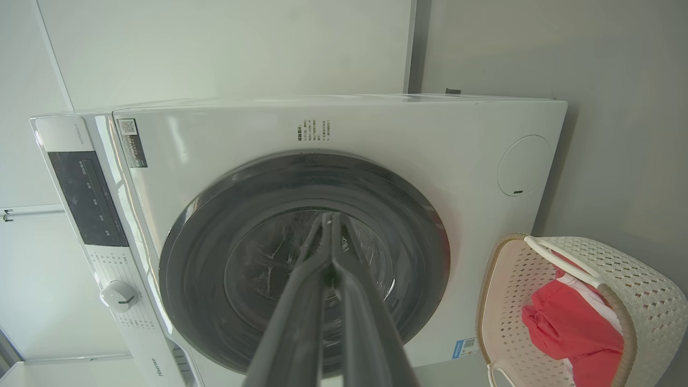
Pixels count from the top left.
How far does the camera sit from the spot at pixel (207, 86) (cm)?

around 80.0 cm

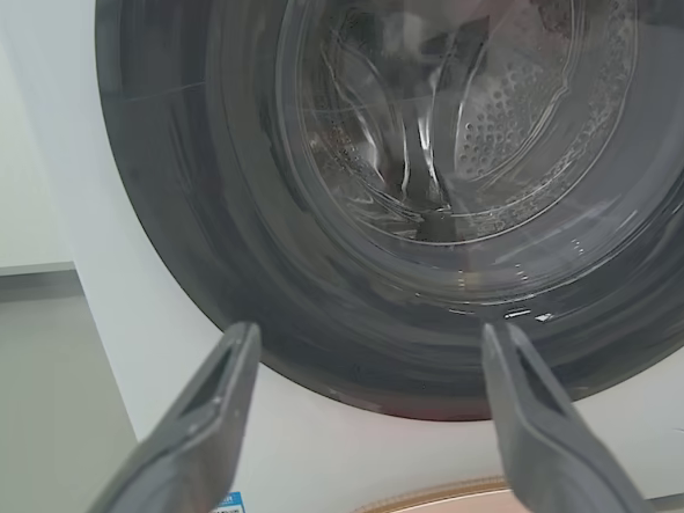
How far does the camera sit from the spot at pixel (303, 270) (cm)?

around 40.3 cm

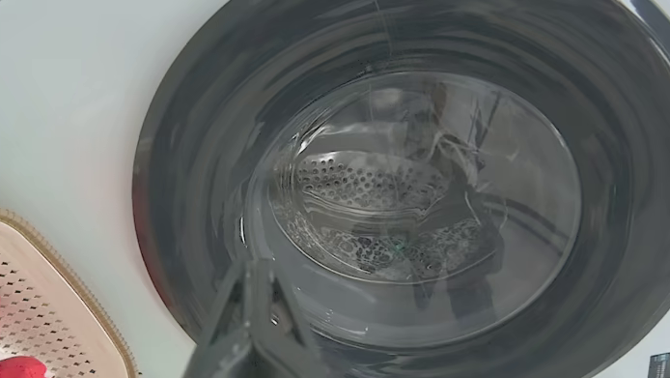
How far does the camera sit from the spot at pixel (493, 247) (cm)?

around 49.3 cm

